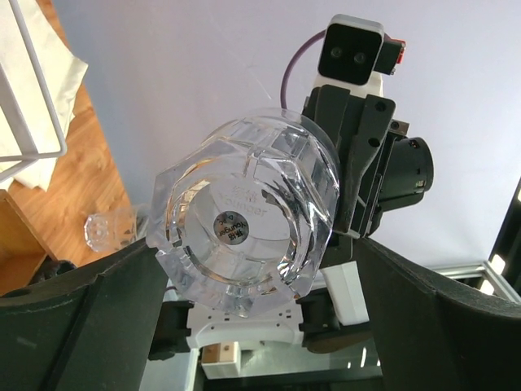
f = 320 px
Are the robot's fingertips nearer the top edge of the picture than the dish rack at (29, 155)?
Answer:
No.
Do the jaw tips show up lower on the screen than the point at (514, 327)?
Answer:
No.
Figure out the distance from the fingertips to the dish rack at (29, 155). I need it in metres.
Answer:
The distance from the fingertips to the dish rack at (29, 155) is 0.242 m.
